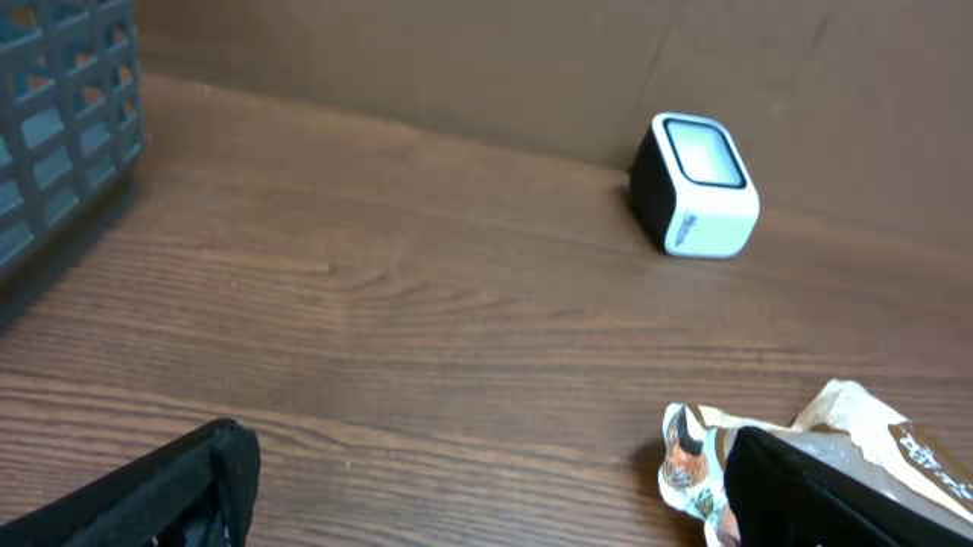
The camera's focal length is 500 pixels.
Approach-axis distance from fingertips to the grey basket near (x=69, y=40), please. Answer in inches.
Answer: 7 inches
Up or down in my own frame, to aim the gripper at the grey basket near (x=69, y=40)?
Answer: Up
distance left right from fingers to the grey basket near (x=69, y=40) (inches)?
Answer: Left by 8 inches
